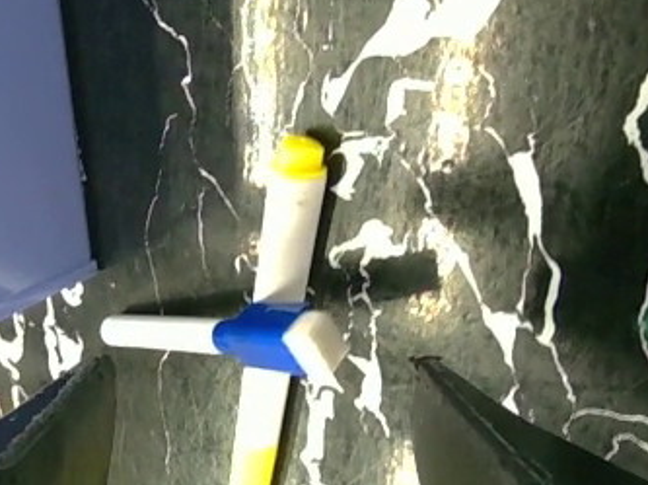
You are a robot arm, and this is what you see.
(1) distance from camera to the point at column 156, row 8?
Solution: about 193 millimeters
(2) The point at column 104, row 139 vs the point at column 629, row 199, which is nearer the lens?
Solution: the point at column 629, row 199
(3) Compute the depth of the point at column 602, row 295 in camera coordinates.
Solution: about 148 millimeters
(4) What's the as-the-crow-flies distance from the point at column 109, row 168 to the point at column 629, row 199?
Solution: about 147 millimeters
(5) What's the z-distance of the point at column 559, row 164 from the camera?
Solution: about 145 millimeters
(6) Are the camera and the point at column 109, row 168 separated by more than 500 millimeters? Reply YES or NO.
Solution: NO
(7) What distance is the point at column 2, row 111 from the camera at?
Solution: about 202 millimeters
